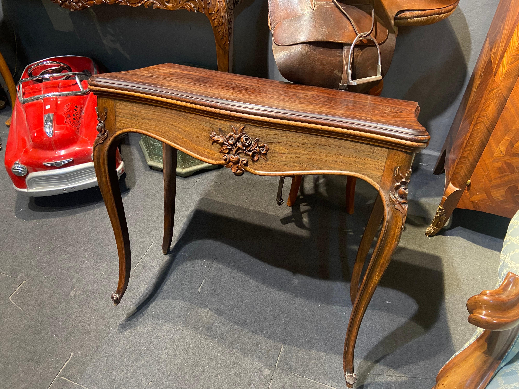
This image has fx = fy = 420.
> How far is the red pedal car at pixel (54, 128) from where the picture was taken?
(A) 7.1 inches
(B) 15.3 inches
(C) 70.6 inches
(D) 32.9 inches
C
> For a two-finger grasp, how wide is the carved floral ornament at pixel (239, 149)?
(A) 1.4 inches
(B) 5.8 inches
(C) 11.6 inches
(D) 2.9 inches
B
> depth of the folding table top at pixel (268, 99)
(A) 39.3 inches
(B) 84.7 inches
A
